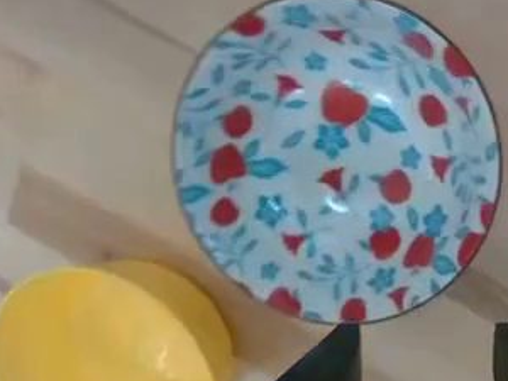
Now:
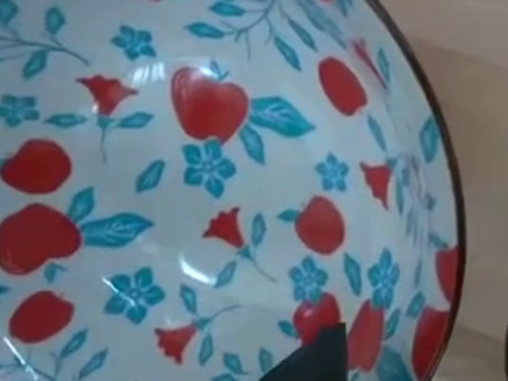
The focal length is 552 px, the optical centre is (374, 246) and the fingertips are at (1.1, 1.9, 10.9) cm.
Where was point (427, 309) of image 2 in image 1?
[471, 232]
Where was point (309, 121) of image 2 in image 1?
[403, 125]
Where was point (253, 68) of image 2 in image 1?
[378, 89]
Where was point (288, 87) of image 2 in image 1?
[396, 103]
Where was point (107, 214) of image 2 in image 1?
[263, 157]
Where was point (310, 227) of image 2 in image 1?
[388, 187]
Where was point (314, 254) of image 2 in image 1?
[387, 203]
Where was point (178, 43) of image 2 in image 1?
[340, 67]
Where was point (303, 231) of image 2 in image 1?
[384, 188]
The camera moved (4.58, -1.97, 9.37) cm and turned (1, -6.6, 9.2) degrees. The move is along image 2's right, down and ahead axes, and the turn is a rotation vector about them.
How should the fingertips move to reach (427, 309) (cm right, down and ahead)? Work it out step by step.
Match in image 1: (471, 232)
Lens distortion: small
Without the rotation = (471, 232) rotated by (-1, 6.6, -9.2) degrees = (535, 220)
Parallax in x = 535 - 427 = 108 px
Pixels from centre = 535 - 374 = 161 px
Depth = (focal length * move right - pixels from centre * move ahead) / parallax = (552 * 4.58 - 161 * 9.37) / 108 = (2528.16 - 1508.57) / 108 = 1019.59 / 108 = 9.4 cm
Right of the camera = (x - centre x) * depth / focal length = (427 - 374) * 9.4 / 552 = 0.9 cm
Down from the camera = (y - centre y) * depth / focal length = (309 - 246) * 9.4 / 552 = 1.1 cm
From the fingertips = (right, down, depth) - fingertips = (0.9, 1.1, 9.4) - (1.1, 1.9, 10.9) = (-0.2, -0.8, -1.5) cm
Is that point where the fingertips would close? maybe
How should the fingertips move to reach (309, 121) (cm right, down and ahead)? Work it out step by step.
Match in image 1: (403, 125)
Lens distortion: small
Without the rotation = (403, 125) rotated by (-1, 6.6, -9.2) degrees = (448, 126)
Parallax in x = 448 - 309 = 139 px
Pixels from centre = 448 - 374 = 74 px
Depth = (focal length * move right - pixels from centre * move ahead) / parallax = (552 * 4.58 - 74 * 9.37) / 139 = (2528.16 - 693.38) / 139 = 1834.78 / 139 = 13.2 cm
Right of the camera = (x - centre x) * depth / focal length = (309 - 374) * 13.2 / 552 = -1.6 cm
Down from the camera = (y - centre y) * depth / focal length = (121 - 246) * 13.2 / 552 = -3.0 cm
From the fingertips = (right, down, depth) - fingertips = (-1.6, -3.0, 13.2) - (1.1, 1.9, 10.9) = (-2.7, -4.9, 2.3) cm
Is that point where the fingertips would close? no
